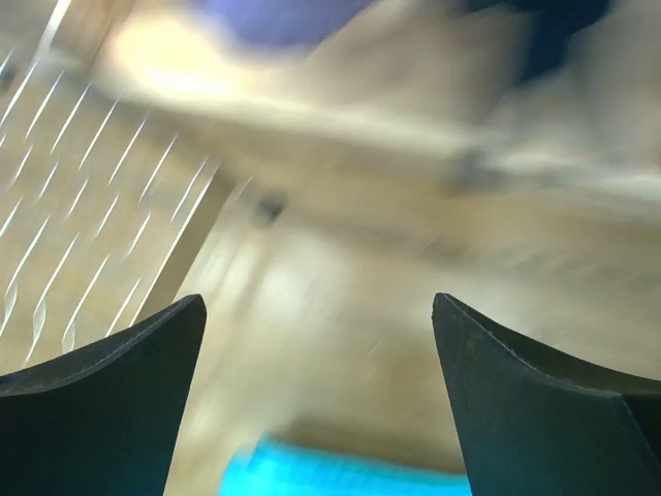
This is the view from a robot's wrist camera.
The axial distance from the jaws to the navy garment at (561,20) is 0.260 metres.
The arm's lateral step to align the jaws with the navy garment at (561,20) is 0.188 metres right.
